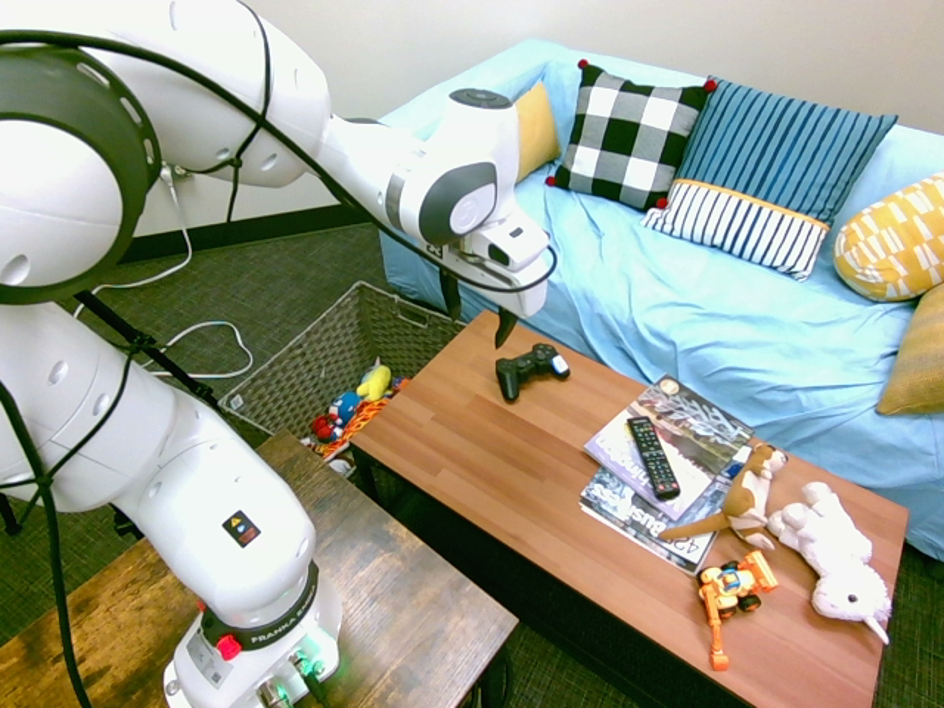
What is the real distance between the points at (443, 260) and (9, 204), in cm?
58.2
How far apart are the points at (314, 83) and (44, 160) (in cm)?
18.7
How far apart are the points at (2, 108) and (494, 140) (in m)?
0.45
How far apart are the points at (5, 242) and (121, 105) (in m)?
0.09
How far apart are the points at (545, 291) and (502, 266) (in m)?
0.07
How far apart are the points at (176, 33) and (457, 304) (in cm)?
57.2
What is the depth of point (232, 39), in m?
0.33
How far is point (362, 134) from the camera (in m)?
0.60
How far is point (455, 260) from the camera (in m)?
0.77
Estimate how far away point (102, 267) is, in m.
0.28
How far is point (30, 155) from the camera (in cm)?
23.0
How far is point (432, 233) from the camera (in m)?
0.58
